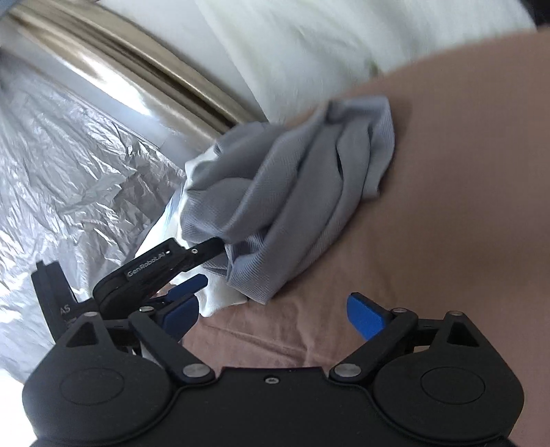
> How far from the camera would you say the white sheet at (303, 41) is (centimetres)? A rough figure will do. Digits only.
51
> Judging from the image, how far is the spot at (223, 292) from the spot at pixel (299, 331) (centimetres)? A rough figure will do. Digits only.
12
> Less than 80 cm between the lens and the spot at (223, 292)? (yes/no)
yes
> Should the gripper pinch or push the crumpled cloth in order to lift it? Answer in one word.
Pinch
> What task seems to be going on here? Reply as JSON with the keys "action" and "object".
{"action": "pick up", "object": "cloth"}
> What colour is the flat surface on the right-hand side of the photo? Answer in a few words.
Reddish brown
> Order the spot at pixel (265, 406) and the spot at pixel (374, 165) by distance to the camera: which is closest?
spot at pixel (265, 406)
